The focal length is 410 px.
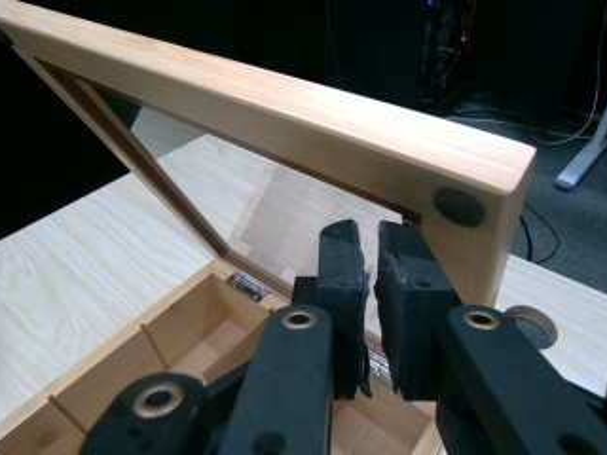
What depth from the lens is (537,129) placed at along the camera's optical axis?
1.766 meters

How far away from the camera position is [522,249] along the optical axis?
1248 mm

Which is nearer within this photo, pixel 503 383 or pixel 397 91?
pixel 503 383

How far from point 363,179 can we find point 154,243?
44.3cm

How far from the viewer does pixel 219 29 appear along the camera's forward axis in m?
1.413

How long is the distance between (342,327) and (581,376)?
356mm

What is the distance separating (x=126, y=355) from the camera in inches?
12.44

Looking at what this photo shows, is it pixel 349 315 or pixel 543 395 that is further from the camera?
pixel 349 315

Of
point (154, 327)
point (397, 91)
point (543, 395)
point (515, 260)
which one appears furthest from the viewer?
point (397, 91)

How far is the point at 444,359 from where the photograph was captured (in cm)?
7.0

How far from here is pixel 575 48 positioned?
5.104ft

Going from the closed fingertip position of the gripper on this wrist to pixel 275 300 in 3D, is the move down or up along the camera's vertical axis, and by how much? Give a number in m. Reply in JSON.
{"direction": "down", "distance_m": 0.051}

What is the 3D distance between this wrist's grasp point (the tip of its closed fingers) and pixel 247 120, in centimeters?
4.8

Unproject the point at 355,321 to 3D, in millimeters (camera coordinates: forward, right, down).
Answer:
(77, 10, 18)

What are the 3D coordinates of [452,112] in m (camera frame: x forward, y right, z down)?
(1.936, 0.717, -0.553)

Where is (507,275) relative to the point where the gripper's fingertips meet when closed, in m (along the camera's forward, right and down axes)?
(0.308, 0.198, 0.044)

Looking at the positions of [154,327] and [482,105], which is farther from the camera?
[482,105]

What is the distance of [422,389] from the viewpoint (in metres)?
0.077

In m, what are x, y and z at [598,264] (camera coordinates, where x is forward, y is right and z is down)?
(1.177, 0.888, 0.112)

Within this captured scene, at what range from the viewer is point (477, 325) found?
2.58 inches

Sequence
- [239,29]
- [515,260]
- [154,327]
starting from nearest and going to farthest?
1. [154,327]
2. [515,260]
3. [239,29]

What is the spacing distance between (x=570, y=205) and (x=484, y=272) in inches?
61.44

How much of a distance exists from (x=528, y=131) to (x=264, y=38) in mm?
1197

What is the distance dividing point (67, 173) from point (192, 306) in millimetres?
969

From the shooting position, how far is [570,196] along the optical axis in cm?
141.9

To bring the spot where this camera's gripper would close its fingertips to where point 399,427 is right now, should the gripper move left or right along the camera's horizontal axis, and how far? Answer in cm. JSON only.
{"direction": "right", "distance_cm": 5.3}

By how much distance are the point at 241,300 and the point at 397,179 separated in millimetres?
275
